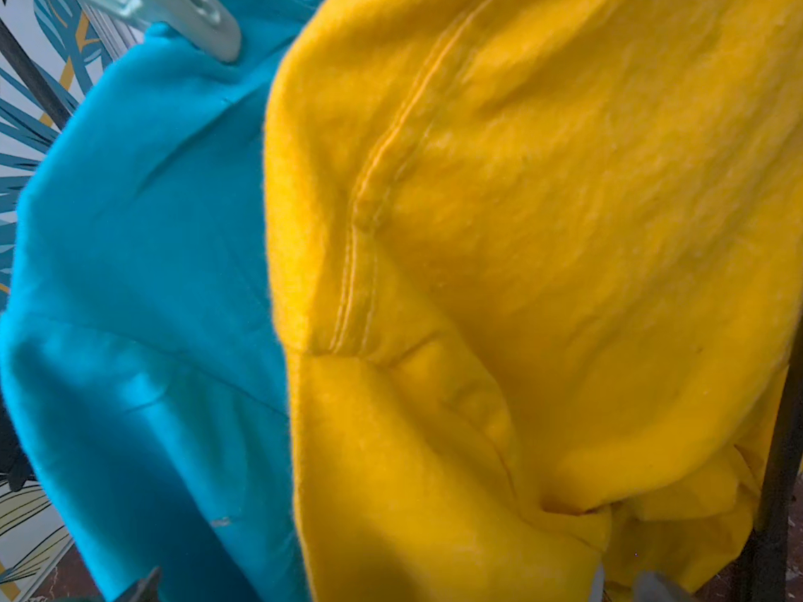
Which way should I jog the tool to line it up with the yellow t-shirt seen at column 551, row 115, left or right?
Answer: right
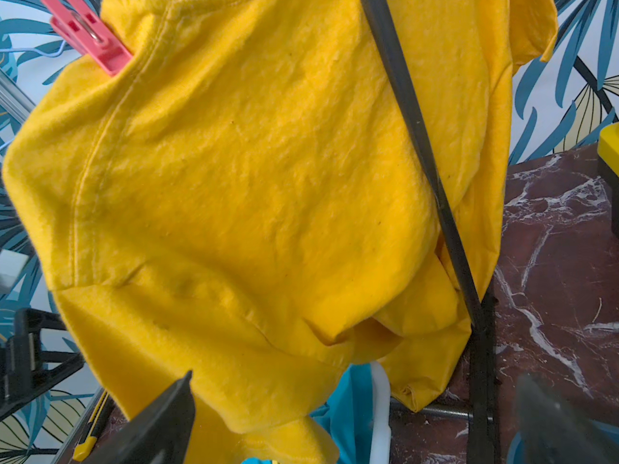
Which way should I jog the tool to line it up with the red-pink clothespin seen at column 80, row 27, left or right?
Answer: left
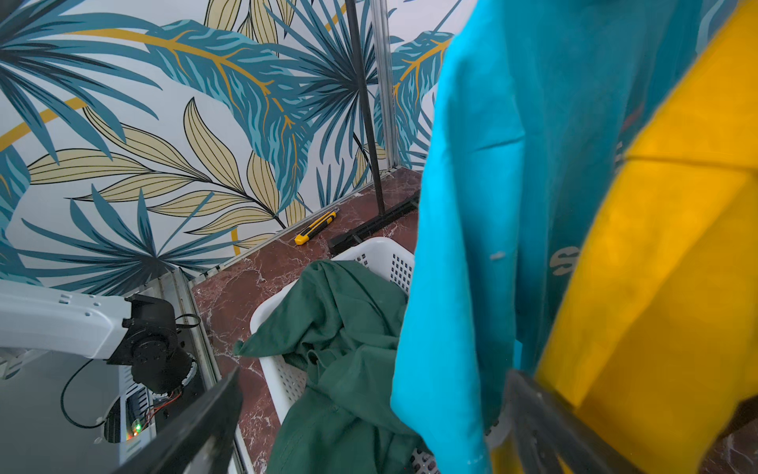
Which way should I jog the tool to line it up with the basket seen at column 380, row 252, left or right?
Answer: right
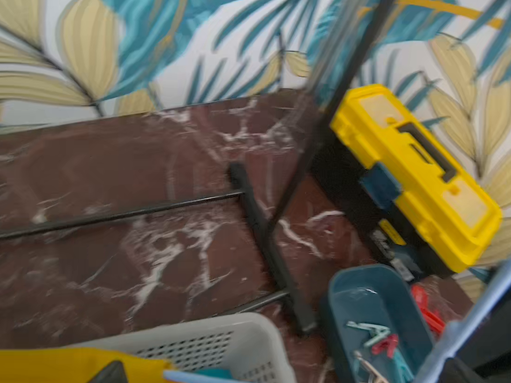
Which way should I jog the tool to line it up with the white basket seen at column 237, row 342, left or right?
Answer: left
